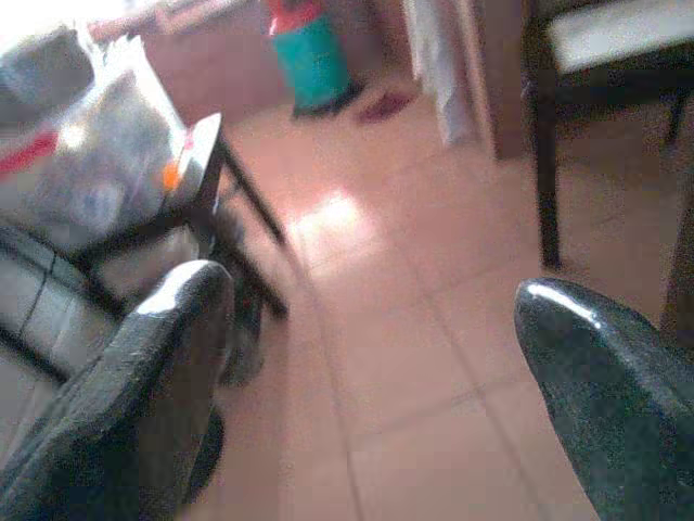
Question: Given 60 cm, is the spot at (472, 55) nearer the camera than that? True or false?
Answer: False

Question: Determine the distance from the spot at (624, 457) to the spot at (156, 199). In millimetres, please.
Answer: ~981 mm

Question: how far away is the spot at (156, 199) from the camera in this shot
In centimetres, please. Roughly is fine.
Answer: ~92 cm

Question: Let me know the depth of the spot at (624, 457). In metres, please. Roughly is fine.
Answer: ~0.07 m

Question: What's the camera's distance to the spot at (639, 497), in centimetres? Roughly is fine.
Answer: ~6 cm

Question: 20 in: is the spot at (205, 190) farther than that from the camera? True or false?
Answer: True

